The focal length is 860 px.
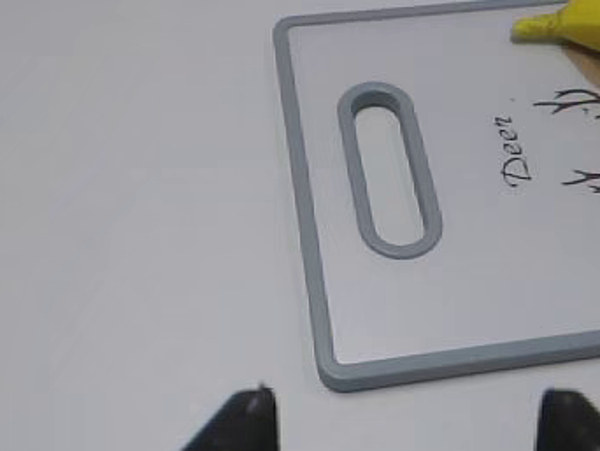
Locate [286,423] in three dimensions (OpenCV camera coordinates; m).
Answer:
(-0.005, 0.083, 0.362)

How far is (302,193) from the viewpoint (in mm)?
423

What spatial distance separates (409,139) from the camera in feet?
1.436

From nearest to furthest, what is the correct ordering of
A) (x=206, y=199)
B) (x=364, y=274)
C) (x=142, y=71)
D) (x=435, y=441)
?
(x=435, y=441) < (x=364, y=274) < (x=206, y=199) < (x=142, y=71)

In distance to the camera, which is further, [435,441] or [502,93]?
[502,93]

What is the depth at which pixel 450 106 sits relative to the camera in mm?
450

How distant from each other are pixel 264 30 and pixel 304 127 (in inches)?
3.20

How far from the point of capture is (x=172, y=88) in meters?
0.475

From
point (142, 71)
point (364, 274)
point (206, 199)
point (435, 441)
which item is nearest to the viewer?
point (435, 441)

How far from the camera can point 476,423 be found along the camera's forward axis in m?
0.356

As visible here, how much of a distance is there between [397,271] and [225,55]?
17.2 centimetres

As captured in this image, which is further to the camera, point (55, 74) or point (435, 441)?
point (55, 74)

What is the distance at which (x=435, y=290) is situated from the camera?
386 mm

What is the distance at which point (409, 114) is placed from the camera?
44.8 centimetres

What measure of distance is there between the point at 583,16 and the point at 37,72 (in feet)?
0.973

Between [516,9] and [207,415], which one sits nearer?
[207,415]

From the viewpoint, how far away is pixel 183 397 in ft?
1.218

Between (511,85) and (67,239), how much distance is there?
9.44 inches

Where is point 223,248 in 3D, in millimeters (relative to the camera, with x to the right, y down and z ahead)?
(-36, 11, 413)

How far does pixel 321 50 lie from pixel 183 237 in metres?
0.137

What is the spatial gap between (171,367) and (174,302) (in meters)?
0.032

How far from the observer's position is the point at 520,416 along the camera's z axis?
35.6cm

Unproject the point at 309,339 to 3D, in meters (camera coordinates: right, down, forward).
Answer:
(0.004, 0.051, 0.383)
